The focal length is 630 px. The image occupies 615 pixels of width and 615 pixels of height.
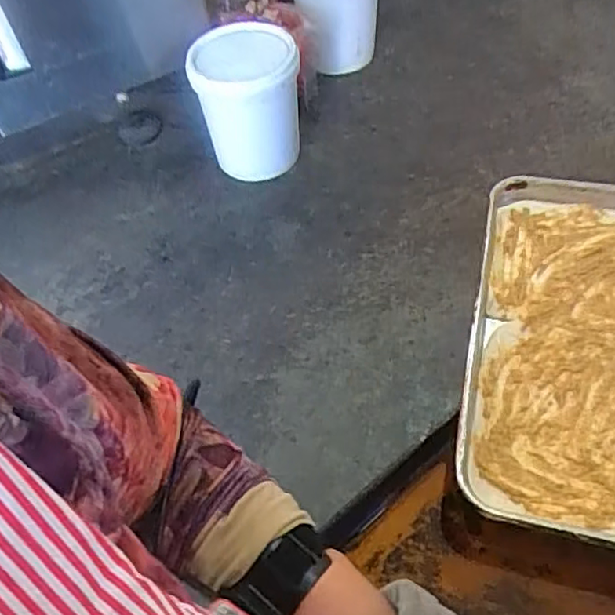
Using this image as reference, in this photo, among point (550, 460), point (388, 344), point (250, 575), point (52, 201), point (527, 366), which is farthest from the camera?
point (52, 201)

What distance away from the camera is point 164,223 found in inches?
71.20

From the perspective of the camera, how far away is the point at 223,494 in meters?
0.370

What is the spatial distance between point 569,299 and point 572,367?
87 millimetres

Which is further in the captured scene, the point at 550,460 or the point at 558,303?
the point at 558,303

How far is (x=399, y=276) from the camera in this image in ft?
5.376

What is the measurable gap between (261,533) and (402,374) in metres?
1.209

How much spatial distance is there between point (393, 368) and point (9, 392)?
4.503 ft

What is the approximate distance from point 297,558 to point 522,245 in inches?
18.58

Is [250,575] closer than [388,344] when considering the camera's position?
Yes

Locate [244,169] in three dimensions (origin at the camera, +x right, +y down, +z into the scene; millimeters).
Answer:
(-193, -424, 1916)

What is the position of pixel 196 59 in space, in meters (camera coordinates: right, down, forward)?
(-0.305, -0.682, 1.718)

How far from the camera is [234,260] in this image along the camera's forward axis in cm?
176.2

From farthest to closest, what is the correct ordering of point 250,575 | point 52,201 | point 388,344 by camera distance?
point 52,201, point 388,344, point 250,575

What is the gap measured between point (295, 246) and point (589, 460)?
131.9cm

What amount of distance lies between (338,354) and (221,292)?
1.122 feet

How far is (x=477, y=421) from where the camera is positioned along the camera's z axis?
57.8 centimetres

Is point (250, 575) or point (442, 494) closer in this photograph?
point (250, 575)

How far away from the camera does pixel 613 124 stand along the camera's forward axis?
210.7 centimetres

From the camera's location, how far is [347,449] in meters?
1.445

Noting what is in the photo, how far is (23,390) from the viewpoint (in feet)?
0.742

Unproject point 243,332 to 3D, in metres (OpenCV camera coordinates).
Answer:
(-0.163, 0.065, 1.600)

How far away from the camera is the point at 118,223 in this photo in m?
1.822
